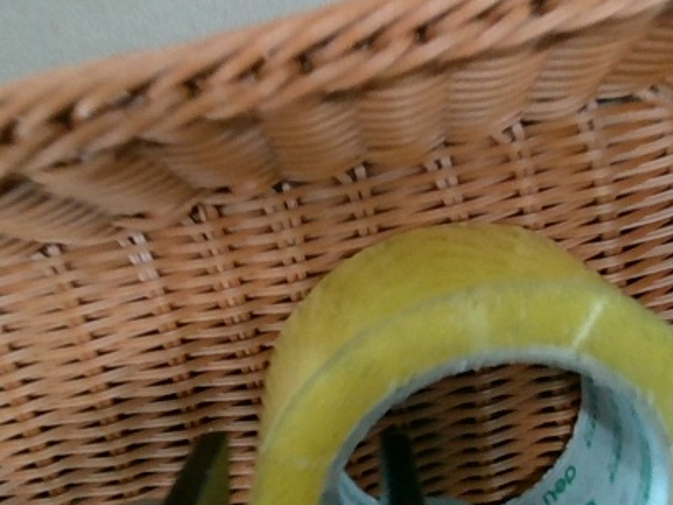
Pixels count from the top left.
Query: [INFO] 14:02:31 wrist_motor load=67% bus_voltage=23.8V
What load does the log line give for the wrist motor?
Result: The log line gives a wrist motor load of 67%.
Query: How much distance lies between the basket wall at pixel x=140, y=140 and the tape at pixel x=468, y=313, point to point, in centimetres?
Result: Approximately 7.0 cm
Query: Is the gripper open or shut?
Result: Open
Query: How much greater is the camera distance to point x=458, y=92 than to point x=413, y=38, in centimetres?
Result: Approximately 2.8 cm
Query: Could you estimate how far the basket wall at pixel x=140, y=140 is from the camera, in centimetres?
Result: Approximately 11.5 cm
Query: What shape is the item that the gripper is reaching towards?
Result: It is ring-shaped, with a round hole through the middle.
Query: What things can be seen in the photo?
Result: A roll of yellowish tape, a woven basket, a bit of grey surface beyond it and the dark tips of a gripper are in view.
